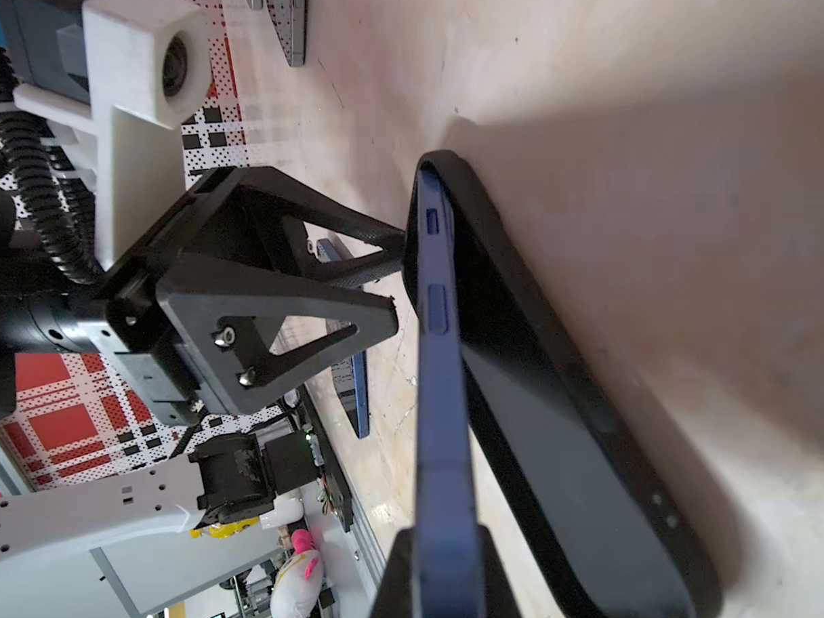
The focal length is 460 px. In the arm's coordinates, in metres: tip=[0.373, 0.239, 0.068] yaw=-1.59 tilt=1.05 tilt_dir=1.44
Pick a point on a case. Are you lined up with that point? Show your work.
Case: pixel (559, 436)
Spot straight below the gripper: (598, 480)
Error right in the image ≈ -0.013 m
Error up in the image ≈ 0.005 m
Image right, in the arm's axes = (cos(yaw), sin(yaw)) = (cos(-1.59), sin(-1.59)) = (-0.019, -1.000)
Image up, in the arm's axes = (-sin(yaw), cos(yaw)) = (1.000, -0.019)
Move = error right × image right + error up × image up = -0.013 × (-0.019, -1.000) + 0.005 × (1.000, -0.019) = (0.005, 0.013) m
Goal = tip + move = (0.373, 0.239) + (0.005, 0.013) = (0.378, 0.252) m
Length of the move = √(0.005² + 0.013²) = 0.014 m
Lined up (within 0.02 m)? 0.014 < 0.02, so yes
